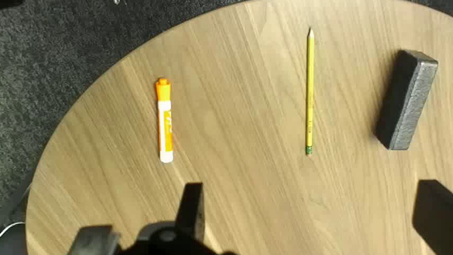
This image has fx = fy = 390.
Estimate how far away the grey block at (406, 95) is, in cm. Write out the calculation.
Physical span ≈ 13.2 cm
Endpoints: (391, 149), (420, 52)
Span in the image = √((420 - 391)² + (149 - 52)²) = 101 px
Depth = focal length · physical span / span in the image = 390 · 13.2 / 101 = 51.0 cm
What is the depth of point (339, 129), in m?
0.57
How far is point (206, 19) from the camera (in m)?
0.48
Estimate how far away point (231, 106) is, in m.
0.54
